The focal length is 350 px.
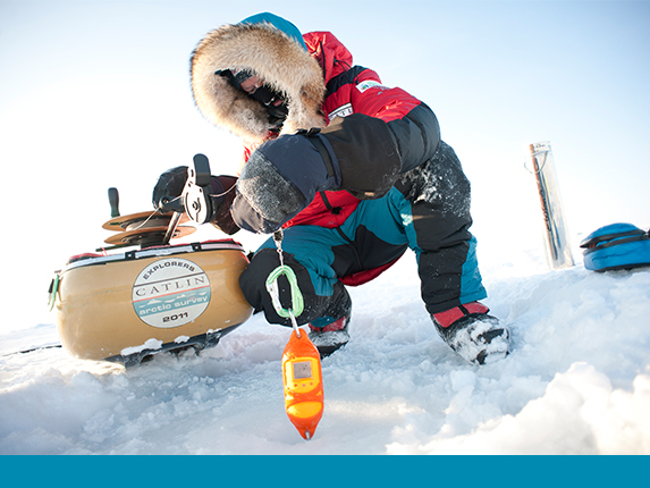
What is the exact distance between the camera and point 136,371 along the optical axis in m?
1.32

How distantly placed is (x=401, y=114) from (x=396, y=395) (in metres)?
0.78

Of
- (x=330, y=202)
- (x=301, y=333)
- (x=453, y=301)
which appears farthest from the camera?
(x=330, y=202)

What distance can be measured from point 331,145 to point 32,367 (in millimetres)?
1664

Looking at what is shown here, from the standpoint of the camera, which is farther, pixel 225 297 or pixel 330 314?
pixel 330 314

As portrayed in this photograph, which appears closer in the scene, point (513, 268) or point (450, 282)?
point (450, 282)

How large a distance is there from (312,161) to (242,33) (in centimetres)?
98

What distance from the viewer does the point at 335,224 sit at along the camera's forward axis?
1.58m

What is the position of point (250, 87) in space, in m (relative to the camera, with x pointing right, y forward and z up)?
(-0.35, 1.62, 0.73)

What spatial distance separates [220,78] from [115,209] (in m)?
0.79

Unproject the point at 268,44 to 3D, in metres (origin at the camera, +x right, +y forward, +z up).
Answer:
(-0.23, 1.41, 0.81)

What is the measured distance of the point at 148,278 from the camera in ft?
4.02

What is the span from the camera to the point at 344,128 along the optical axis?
84cm

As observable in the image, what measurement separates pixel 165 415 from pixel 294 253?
71cm

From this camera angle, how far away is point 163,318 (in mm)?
1241

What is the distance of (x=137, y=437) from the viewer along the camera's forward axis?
91 centimetres

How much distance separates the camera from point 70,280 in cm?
122

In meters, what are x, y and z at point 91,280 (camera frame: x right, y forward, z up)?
(-0.81, 1.20, -0.13)

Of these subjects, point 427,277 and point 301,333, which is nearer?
point 301,333

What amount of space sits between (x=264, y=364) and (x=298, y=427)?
0.79 meters

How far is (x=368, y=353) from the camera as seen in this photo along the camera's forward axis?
145 centimetres

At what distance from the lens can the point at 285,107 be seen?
64.9 inches

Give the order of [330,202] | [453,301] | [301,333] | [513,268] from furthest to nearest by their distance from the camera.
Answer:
[513,268]
[330,202]
[453,301]
[301,333]
